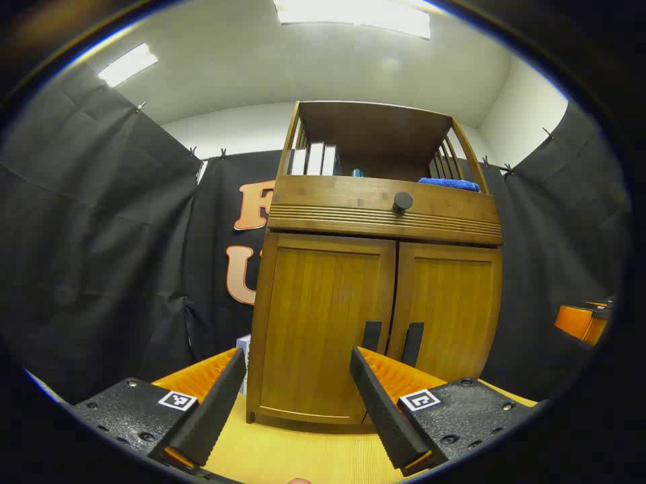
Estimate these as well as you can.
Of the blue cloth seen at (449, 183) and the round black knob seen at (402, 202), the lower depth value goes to the round black knob.
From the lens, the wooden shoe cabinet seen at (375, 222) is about 43.9 centimeters away.
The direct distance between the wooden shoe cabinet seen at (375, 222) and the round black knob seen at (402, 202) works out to 7.5 centimeters.
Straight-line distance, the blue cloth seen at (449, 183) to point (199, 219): 113.0 centimeters.
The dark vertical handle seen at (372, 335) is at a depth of 37.4 centimeters.
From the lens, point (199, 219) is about 100.9 centimeters away.
